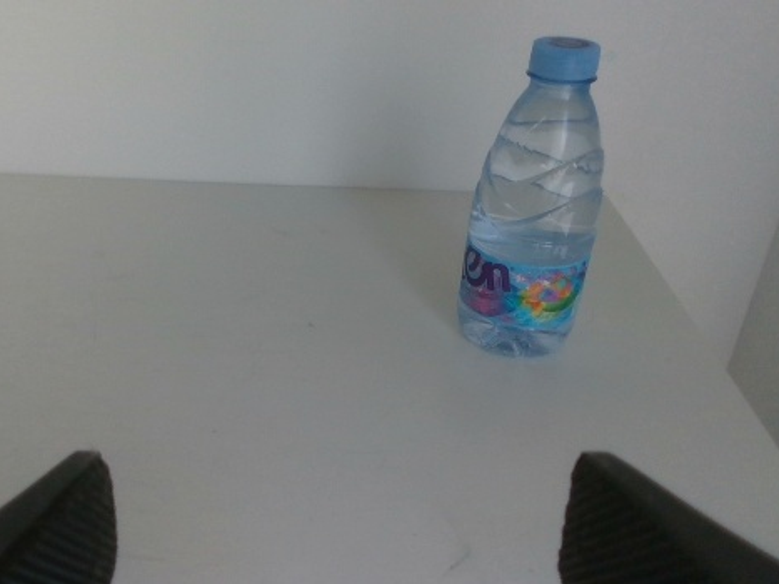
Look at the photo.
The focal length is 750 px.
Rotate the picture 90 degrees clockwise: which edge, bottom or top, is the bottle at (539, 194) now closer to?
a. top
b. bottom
b
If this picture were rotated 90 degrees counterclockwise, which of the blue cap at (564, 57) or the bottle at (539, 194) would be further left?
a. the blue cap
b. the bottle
a
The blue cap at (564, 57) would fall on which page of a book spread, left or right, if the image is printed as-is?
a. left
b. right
b
